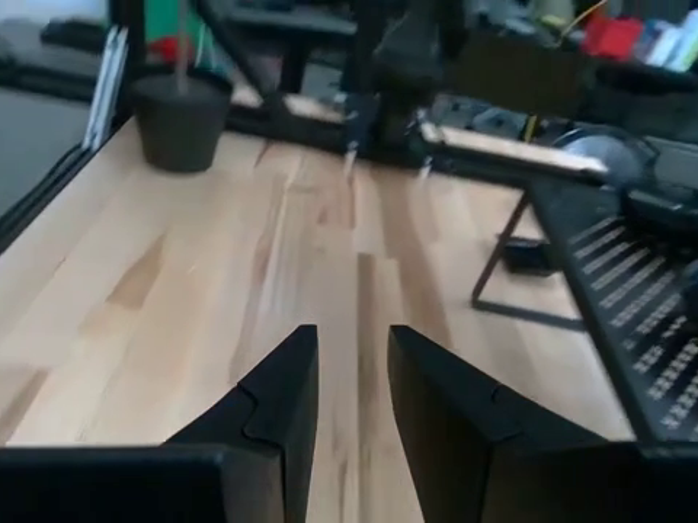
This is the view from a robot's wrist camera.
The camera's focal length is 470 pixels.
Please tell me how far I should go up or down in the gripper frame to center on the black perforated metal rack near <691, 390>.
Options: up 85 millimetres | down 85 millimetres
down 85 millimetres
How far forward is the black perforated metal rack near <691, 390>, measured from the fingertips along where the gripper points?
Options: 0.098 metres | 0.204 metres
0.098 metres
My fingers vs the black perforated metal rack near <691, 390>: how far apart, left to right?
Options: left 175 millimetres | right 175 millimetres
right 175 millimetres
